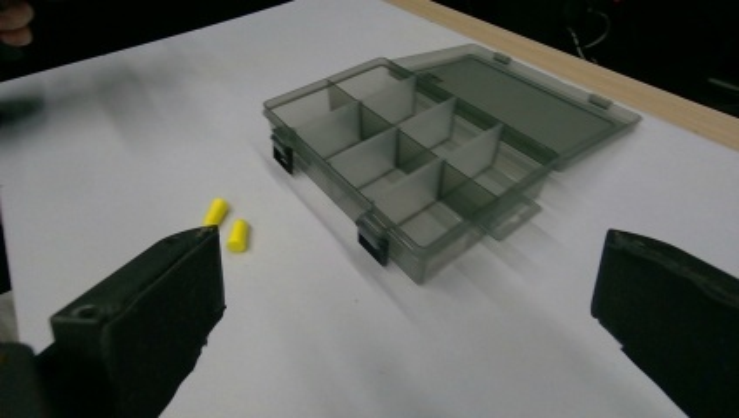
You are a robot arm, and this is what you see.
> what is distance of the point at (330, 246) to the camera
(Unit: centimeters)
26.5 cm.
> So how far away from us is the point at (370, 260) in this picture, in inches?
Approximately 10.1 in.
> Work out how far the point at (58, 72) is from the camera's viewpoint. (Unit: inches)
The camera is 18.4 in from the point at (58, 72).
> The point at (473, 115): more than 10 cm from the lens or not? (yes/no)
yes
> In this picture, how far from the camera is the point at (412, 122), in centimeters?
About 29.4 cm from the camera.
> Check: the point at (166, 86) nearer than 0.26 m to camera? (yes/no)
no
